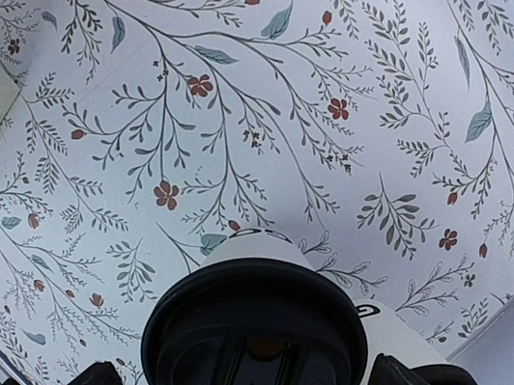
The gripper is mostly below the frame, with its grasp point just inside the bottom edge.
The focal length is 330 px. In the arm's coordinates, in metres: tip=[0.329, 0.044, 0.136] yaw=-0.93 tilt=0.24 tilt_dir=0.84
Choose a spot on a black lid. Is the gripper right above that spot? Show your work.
Black lid: pixel (254, 350)
Where the gripper would land: (243, 362)
Offset right in the image ≈ 0.003 m
Offset up in the image ≈ 0.003 m
Image right, in the arm's axes = (cos(yaw), sin(yaw)) = (cos(-0.93), sin(-0.93)) = (0.598, -0.802)
Image up, in the arm's axes = (-sin(yaw), cos(yaw)) = (0.802, 0.598)
Move = offset right * image right + offset up * image up = 0.003 * (0.598, -0.802) + 0.003 * (0.802, 0.598) = (0.004, -0.001) m
Target = tip + move = (0.329, 0.044) + (0.004, -0.001) = (0.333, 0.043) m
Distance to move = sqrt(0.004^2 + (-0.001)^2) = 0.004 m
Lined up (within 0.02 m)? 0.004 < 0.02, so yes
